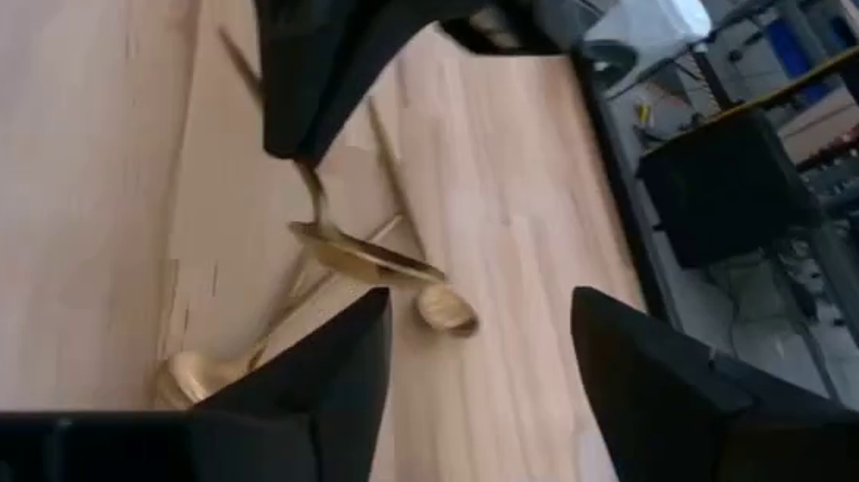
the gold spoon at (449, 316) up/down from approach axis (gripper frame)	down: 10.0 cm
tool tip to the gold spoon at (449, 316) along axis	16.1 cm
